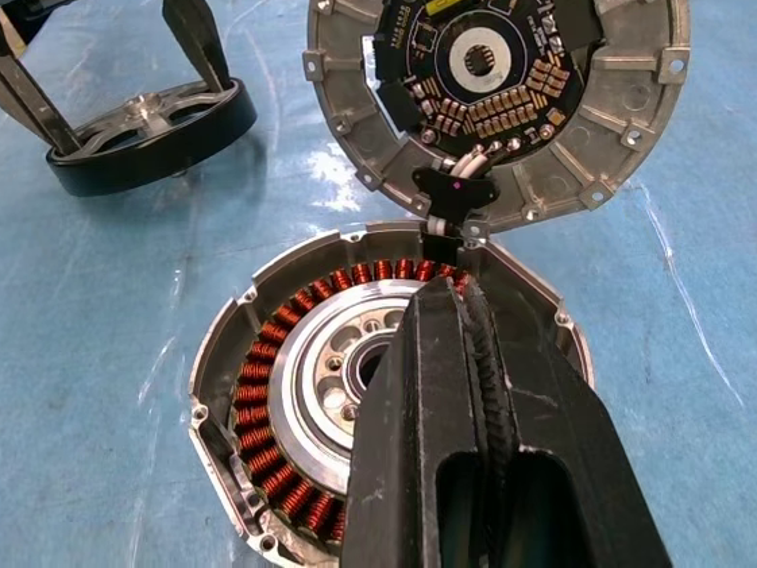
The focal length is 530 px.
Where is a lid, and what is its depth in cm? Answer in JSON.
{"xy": [503, 51], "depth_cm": 12.8}
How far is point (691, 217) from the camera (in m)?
0.194
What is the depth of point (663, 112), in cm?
11.8
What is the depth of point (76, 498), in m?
0.141
